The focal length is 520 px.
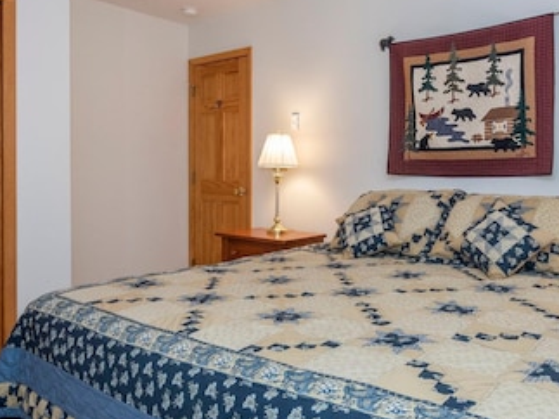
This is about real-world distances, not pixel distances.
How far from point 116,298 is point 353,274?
0.98 meters

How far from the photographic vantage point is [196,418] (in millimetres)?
1262

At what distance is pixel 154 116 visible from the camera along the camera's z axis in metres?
4.79

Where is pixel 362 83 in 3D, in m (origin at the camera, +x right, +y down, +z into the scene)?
(0.58, -0.87, 3.55)

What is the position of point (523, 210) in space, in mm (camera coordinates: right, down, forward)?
(1189, 5, 2408)

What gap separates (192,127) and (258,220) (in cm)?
123

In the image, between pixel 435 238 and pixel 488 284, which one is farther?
pixel 435 238

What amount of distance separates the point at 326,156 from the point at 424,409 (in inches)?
115

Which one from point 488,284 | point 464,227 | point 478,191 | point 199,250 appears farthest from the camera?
point 199,250

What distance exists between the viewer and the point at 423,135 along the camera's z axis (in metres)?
3.16

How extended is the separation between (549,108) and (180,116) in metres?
3.31

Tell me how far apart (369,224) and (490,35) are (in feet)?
4.22

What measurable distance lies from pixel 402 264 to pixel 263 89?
223 cm

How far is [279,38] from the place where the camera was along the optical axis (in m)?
4.09

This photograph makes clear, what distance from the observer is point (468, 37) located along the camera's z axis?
2.93 metres

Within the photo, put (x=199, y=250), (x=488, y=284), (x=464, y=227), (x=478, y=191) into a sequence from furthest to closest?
(x=199, y=250), (x=478, y=191), (x=464, y=227), (x=488, y=284)

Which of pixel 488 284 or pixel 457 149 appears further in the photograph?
pixel 457 149

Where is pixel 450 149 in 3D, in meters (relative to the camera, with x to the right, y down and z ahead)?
(1.04, -0.36, 3.05)

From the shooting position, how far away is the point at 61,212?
3499 millimetres

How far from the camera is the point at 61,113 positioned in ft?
11.4

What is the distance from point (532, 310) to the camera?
165 cm

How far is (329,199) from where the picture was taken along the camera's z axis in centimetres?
380

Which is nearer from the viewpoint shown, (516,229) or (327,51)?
(516,229)
